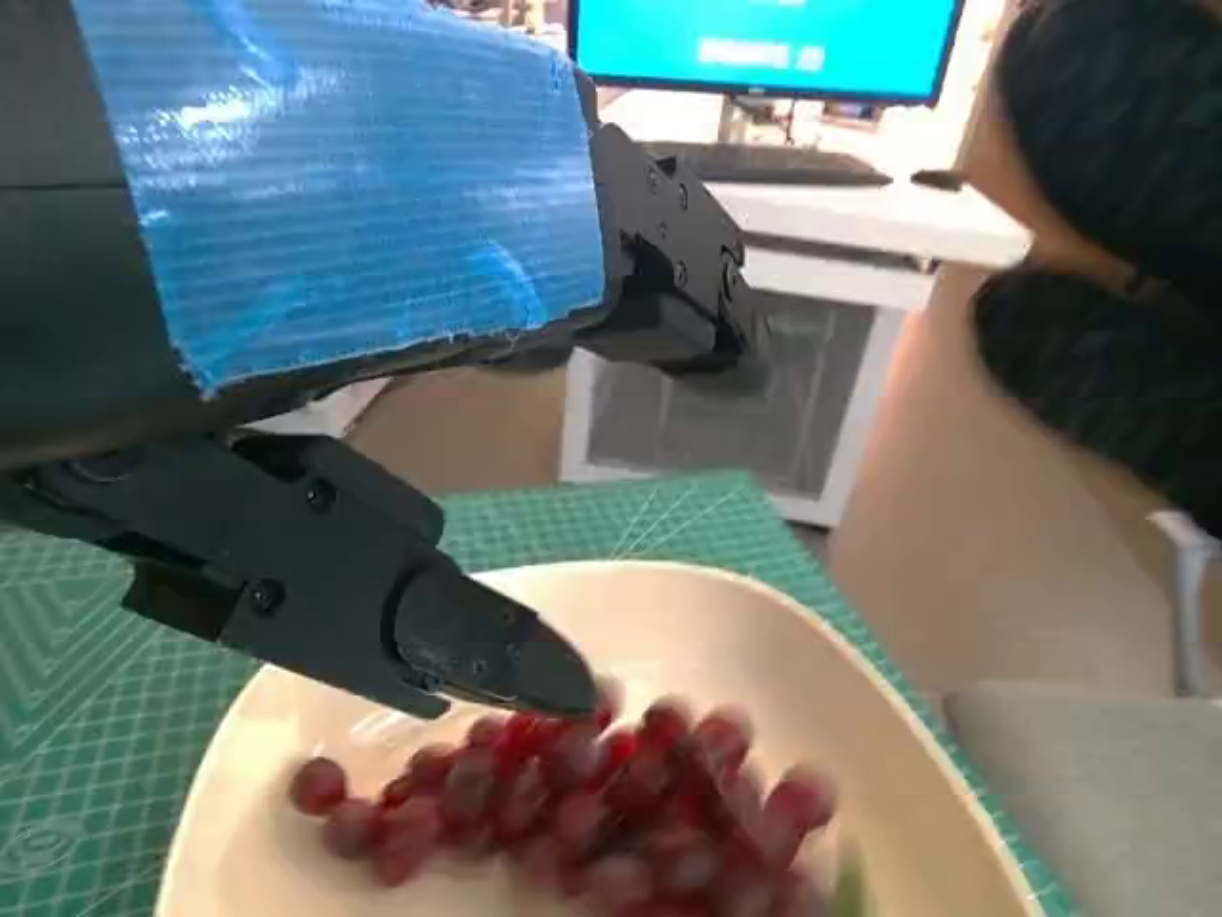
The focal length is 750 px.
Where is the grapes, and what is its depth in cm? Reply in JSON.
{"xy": [575, 803], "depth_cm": 22.0}
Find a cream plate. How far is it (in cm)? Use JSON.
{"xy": [900, 728], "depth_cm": 26.0}
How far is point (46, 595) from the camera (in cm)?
34.3
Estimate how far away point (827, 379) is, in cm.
152.9
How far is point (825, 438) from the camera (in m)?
1.606
